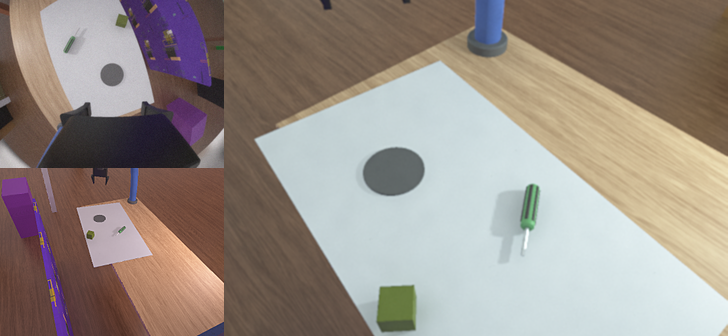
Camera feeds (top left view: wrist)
Operator: Ranking the coaster seen at 112,74 and the cube seen at 121,20 by distance from the camera, which comes out farther?
Robot: The coaster.
Operator: Ranking point 174,37 and point 85,5 by distance from the camera, which comes out farther?
Robot: Point 174,37.
Operator: How far away from the viewer does the screwdriver seen at 70,42 sit? Say it as you would aloud.
Robot: Thirty-four centimetres.
